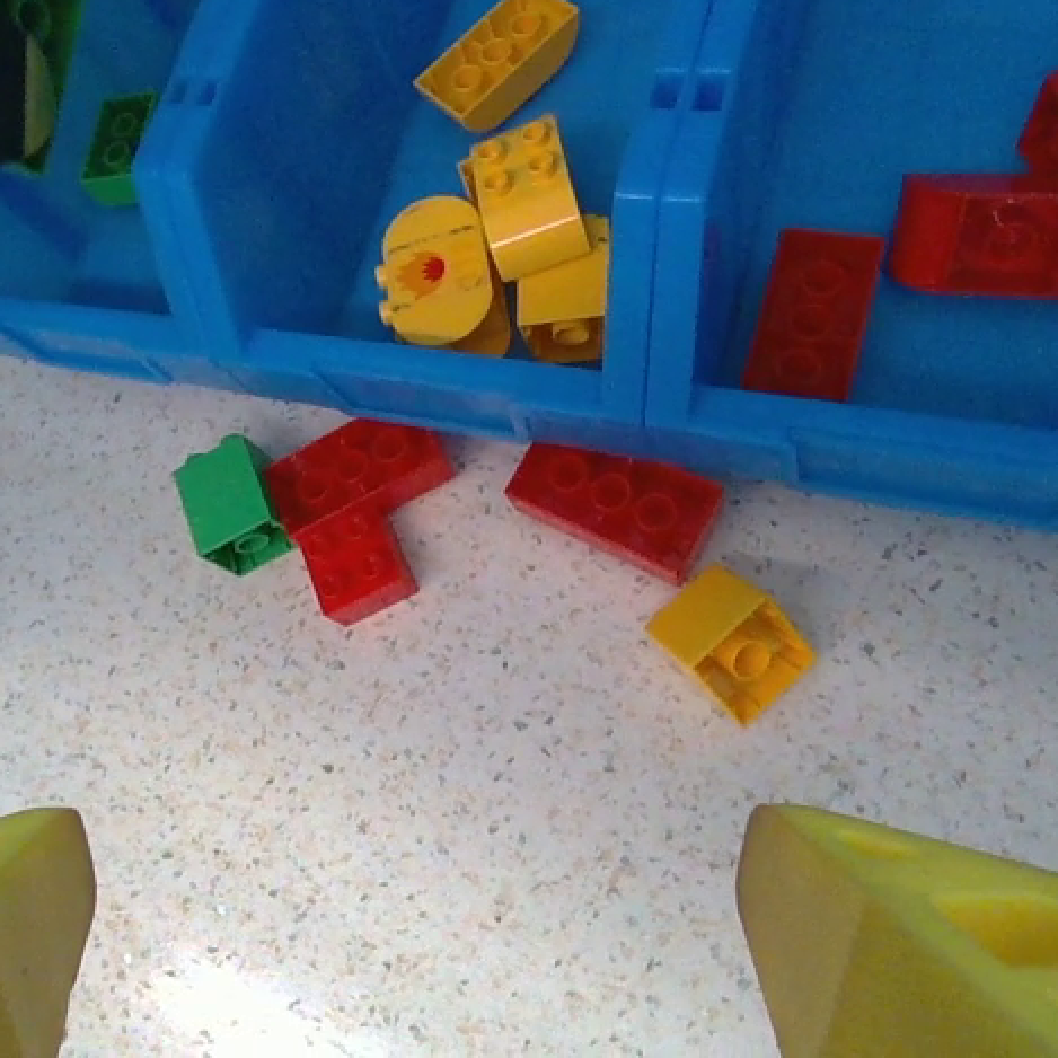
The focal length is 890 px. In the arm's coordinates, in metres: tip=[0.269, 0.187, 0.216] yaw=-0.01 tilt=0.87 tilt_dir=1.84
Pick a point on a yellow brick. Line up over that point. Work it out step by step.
Yellow brick: at (515, 48)
Where the gripper would land: (621, 855)
Offset right in the image ≈ -0.009 m
Offset up in the image ≈ 0.305 m
Image right, in the arm's axes = (cos(yaw), sin(yaw)) = (cos(-0.01), sin(-0.01)) = (1.000, -0.010)
Image up, in the arm's axes = (-sin(yaw), cos(yaw)) = (0.010, 1.000)
Move = offset right × image right + offset up × image up = -0.009 × (1.000, -0.010) + 0.305 × (0.010, 1.000) = (-0.006, 0.305) m
Target = tip + move = (0.269, 0.187) + (-0.006, 0.305) = (0.263, 0.492) m
Distance to move = √((-0.006)² + 0.305²) = 0.305 m
Lined up already (within 0.02 m)? 0.305 ≥ 0.02, so no
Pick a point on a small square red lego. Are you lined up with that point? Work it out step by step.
Small square red lego: at (359, 571)
Where the gripper would land: (621, 855)
Offset right in the image ≈ -0.079 m
Offset up in the image ≈ 0.094 m
Image right, in the arm's axes = (cos(yaw), sin(yaw)) = (cos(-0.01), sin(-0.01)) = (1.000, -0.010)
Image up, in the arm's axes = (-sin(yaw), cos(yaw)) = (0.010, 1.000)
Move = offset right × image right + offset up × image up = -0.079 × (1.000, -0.010) + 0.094 × (0.010, 1.000) = (-0.078, 0.095) m
Target = tip + move = (0.269, 0.187) + (-0.078, 0.095) = (0.191, 0.282) m
Distance to move = √((-0.078)² + 0.095²) = 0.123 m
Lined up (within 0.02 m)? 0.123 ≥ 0.02, so no
